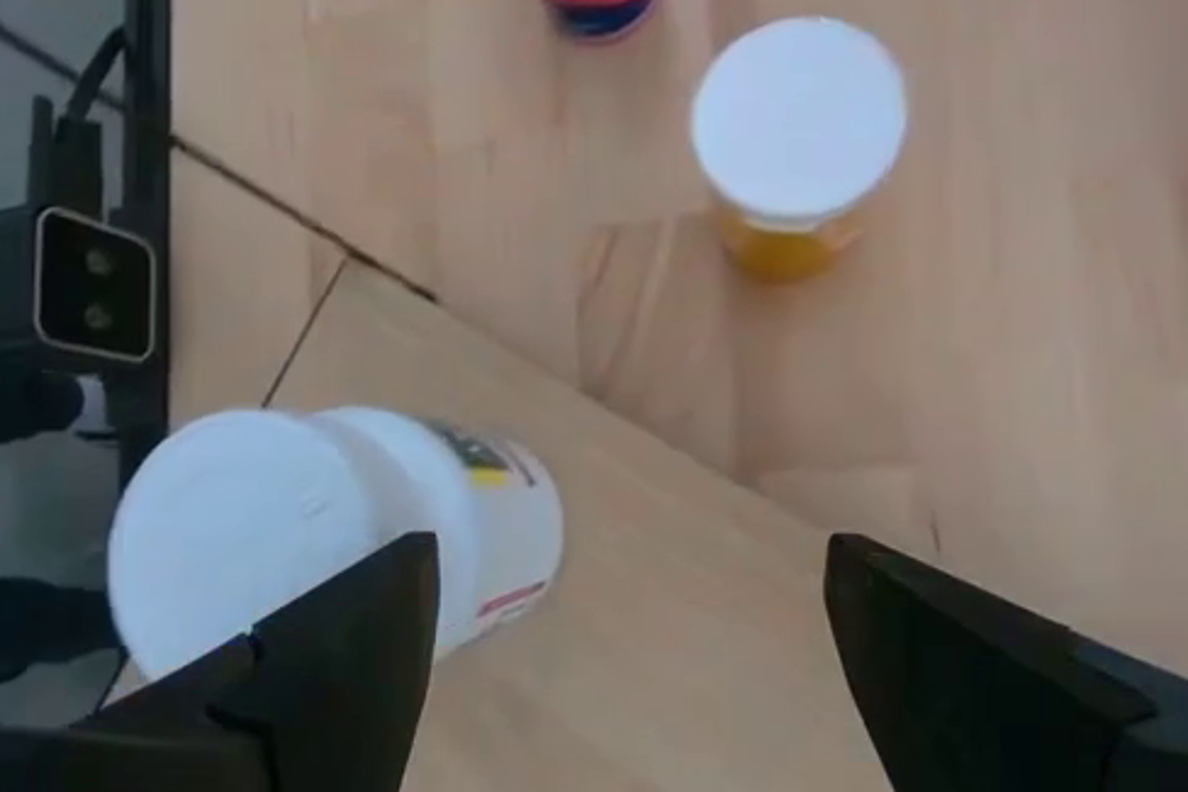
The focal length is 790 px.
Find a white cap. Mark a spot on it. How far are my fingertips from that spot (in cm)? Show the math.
Where the fingertips would meet: at (642, 563), depth: about 10.9 cm
White cap: at (802, 101), depth: about 16.8 cm
Ahead = object depth - fingertip depth = 16.8 - 10.9 = 5.9 cm
Right of the fingertips: about 4.0 cm
Down from the fingertips: about -8.8 cm
Straight-line distance = sqrt(ahead^2 + right^2 + down^2) = sqrt(5.9^2 + 4.0^2 + (-8.8)^2) = 11.3 cm
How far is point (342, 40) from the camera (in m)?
0.273
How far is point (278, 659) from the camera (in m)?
0.068
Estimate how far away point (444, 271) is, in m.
0.256
